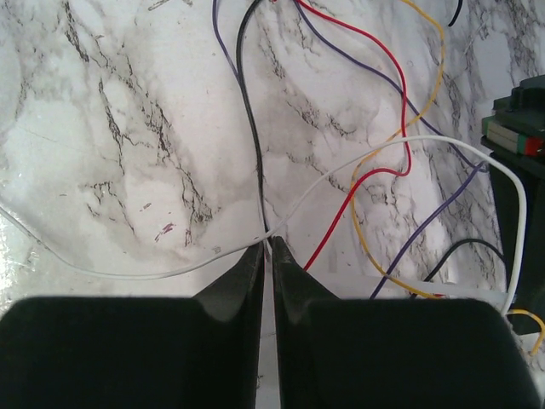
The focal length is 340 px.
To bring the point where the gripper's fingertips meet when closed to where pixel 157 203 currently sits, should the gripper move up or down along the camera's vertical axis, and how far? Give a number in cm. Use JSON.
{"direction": "up", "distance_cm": 1.9}

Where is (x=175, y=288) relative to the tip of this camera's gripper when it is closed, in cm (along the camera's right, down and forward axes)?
(-4.2, 2.2, 1.3)

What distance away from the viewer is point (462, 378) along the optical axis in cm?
2.9

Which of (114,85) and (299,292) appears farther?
(114,85)

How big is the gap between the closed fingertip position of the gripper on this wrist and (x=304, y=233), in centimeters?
4.6

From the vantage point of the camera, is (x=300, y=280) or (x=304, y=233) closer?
(x=300, y=280)

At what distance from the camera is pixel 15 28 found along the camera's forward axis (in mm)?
150

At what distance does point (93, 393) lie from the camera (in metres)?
0.03

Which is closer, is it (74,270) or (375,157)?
(74,270)

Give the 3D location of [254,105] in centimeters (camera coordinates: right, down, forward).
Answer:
(-1.1, -5.6, 18.6)

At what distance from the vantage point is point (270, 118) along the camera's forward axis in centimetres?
18.9

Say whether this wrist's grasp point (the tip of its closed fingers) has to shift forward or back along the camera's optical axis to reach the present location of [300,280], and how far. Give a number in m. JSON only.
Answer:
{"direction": "back", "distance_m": 0.054}

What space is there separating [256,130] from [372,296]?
11.9cm

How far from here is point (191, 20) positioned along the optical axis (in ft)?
0.59

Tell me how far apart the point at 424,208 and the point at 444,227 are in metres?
0.02

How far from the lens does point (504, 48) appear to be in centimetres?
26.8

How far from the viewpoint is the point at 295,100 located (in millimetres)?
196

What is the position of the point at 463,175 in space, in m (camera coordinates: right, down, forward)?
(0.135, -0.022, 0.237)

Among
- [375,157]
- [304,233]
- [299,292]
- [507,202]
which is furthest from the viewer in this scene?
[375,157]

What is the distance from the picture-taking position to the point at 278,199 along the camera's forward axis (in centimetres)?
18.5

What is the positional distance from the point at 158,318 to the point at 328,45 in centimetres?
21.2

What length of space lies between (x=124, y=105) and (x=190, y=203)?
57 mm

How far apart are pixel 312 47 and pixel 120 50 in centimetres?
10.9

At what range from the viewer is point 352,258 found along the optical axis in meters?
0.20

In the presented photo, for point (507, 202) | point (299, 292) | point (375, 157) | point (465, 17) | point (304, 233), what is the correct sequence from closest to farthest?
point (299, 292) < point (507, 202) < point (304, 233) < point (375, 157) < point (465, 17)

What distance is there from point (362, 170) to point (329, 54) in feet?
0.25

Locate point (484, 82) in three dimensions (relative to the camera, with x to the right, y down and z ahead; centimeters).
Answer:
(16.2, -9.6, 25.5)
